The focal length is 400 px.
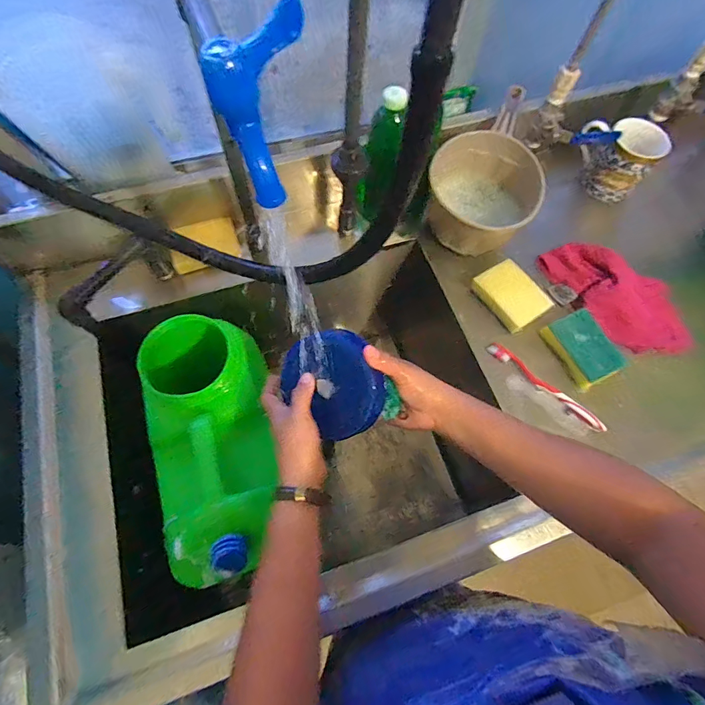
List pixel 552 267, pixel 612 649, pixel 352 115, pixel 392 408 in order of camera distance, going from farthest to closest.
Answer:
pixel 552 267 → pixel 352 115 → pixel 392 408 → pixel 612 649

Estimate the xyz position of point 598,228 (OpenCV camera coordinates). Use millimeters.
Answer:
(476, -240, 764)

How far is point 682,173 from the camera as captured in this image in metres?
0.835

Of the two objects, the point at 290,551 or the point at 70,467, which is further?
the point at 70,467

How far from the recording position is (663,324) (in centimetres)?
60.0

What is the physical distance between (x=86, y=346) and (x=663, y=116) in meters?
0.977

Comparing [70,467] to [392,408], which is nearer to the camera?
[392,408]

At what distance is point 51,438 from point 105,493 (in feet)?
0.353

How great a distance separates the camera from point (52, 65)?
1.616 ft

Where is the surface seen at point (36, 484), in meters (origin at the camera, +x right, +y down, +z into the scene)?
(-0.393, 0.165, 0.492)

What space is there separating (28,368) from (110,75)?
409mm

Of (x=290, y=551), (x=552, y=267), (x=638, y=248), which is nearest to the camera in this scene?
(x=290, y=551)

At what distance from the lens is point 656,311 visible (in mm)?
601

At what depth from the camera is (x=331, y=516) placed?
816 millimetres

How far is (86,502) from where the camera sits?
0.498 m

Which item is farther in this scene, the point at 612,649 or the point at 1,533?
the point at 1,533

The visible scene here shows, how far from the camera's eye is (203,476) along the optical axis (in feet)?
1.453

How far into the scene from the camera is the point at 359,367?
40.9 centimetres

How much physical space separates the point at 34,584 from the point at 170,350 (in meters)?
0.301

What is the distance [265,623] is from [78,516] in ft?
1.010

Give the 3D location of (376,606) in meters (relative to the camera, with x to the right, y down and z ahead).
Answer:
(0.031, 0.328, 0.509)

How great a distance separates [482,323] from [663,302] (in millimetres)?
284

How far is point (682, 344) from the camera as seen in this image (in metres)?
0.597
